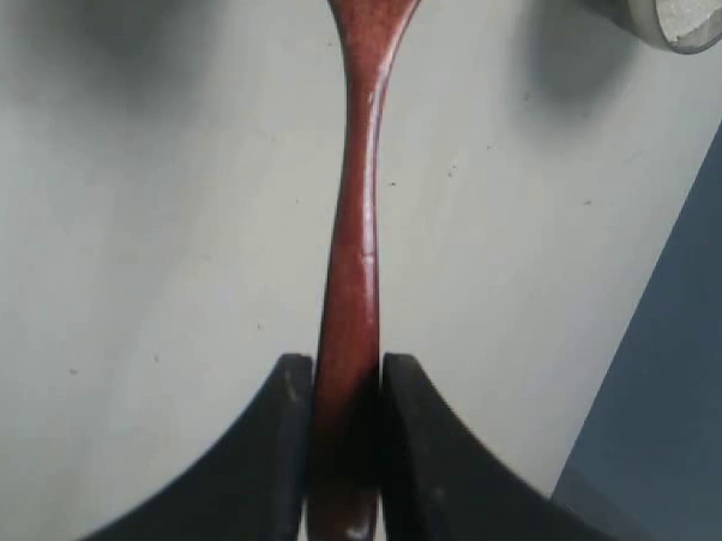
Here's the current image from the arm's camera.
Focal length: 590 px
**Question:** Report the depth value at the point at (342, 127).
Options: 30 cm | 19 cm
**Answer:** 30 cm

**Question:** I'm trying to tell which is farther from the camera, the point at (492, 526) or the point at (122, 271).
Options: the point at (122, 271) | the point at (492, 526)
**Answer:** the point at (122, 271)

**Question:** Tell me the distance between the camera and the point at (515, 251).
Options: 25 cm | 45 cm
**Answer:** 45 cm

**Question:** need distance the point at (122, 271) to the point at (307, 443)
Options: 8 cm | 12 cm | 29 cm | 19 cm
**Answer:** 19 cm

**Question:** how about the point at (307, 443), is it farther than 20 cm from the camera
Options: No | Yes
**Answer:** No

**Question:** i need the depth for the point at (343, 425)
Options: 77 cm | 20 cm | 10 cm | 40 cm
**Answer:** 10 cm

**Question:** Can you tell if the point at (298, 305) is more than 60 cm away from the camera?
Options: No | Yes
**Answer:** No

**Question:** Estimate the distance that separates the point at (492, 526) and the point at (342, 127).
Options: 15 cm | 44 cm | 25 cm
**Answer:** 25 cm

